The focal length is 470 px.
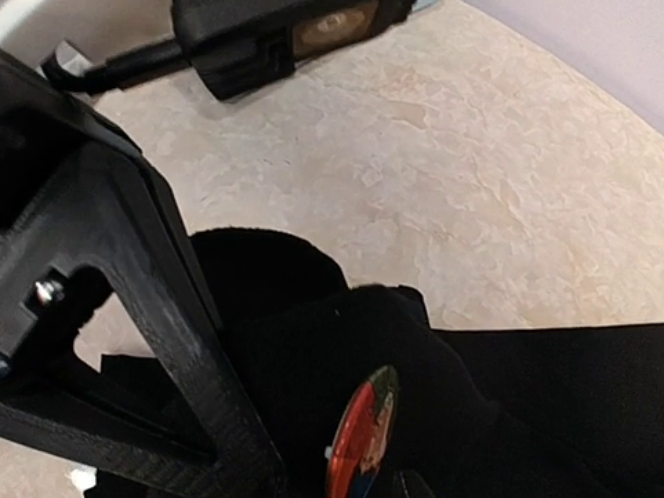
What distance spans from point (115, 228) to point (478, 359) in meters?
0.28

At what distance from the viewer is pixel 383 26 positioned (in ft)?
0.34

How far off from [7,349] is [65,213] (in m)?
0.03

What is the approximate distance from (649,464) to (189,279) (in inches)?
13.52

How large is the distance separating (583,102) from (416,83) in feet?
0.58

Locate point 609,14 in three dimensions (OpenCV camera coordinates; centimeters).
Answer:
(27.7, -23.3, 37.2)

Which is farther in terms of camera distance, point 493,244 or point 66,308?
point 493,244

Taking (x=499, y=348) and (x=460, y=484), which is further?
(x=499, y=348)

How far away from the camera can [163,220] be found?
0.10 meters

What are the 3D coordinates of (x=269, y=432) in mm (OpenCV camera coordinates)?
(-13, 39, 94)

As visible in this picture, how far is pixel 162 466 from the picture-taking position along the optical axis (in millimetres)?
84

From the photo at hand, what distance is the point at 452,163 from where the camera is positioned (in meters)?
0.38

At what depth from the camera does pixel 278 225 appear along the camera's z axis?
0.35m

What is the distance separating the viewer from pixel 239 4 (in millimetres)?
76

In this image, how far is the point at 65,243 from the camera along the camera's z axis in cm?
7.1

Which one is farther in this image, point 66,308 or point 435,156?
point 435,156

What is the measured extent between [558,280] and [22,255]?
1.137ft

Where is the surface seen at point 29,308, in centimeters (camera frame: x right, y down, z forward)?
(-5.4, 1.1, 7.1)

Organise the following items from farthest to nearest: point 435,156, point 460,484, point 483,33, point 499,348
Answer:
point 483,33 > point 435,156 > point 499,348 > point 460,484

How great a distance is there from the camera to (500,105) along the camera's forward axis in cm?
40.6

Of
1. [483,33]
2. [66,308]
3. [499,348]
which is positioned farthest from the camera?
[483,33]

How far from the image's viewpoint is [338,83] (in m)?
0.41

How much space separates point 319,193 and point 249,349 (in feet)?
0.90
